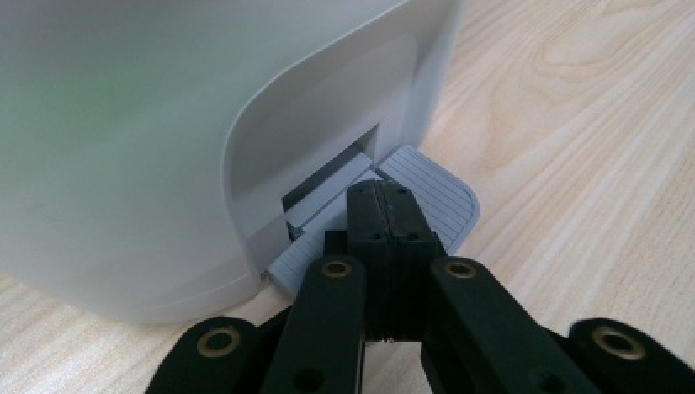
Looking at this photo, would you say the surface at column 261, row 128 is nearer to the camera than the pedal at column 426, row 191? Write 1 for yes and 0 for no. 1
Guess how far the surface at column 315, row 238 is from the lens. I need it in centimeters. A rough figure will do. Around 12 centimeters.
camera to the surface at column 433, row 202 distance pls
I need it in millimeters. Around 123 millimeters.
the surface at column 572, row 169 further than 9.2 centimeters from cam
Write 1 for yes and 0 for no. 1
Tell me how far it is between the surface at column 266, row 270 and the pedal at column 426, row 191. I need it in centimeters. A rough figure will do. Around 6 centimeters.
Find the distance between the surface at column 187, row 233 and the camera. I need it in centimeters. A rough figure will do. Around 7 centimeters.
